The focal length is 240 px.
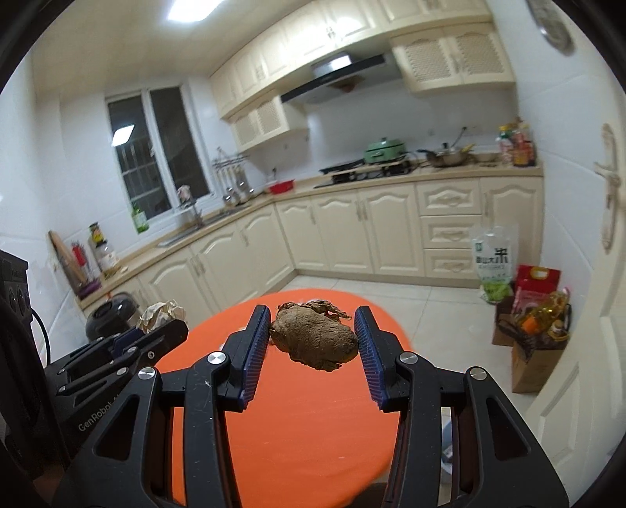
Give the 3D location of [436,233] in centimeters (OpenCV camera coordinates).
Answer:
(77.2, -11.8, 133.7)

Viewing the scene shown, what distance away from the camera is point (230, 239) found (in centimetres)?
167.6

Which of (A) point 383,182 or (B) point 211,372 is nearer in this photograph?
(B) point 211,372

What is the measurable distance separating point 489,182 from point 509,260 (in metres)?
0.449

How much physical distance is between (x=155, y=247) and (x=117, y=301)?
3.088 ft

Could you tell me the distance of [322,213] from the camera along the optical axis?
5.778ft

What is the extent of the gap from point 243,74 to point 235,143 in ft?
2.490

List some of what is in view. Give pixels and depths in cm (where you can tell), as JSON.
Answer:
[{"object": "brown lumpy clod", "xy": [315, 341], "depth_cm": 10.5}, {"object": "rice cooker", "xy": [112, 313], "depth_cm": 62.2}, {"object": "table", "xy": [305, 422], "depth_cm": 27.2}, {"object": "paper ball", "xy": [162, 315]}]

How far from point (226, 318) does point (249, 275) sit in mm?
1252

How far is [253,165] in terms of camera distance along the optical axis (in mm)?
2460

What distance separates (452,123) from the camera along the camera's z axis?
1.373 metres

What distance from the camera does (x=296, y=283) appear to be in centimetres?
210.2

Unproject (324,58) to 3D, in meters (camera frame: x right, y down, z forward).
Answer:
(0.106, -1.399, 1.322)

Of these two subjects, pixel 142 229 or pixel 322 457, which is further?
pixel 142 229

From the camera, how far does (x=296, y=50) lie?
1.345 meters

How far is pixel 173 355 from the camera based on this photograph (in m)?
0.469

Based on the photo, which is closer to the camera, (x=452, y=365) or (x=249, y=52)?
(x=452, y=365)

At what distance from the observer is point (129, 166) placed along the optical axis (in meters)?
1.514
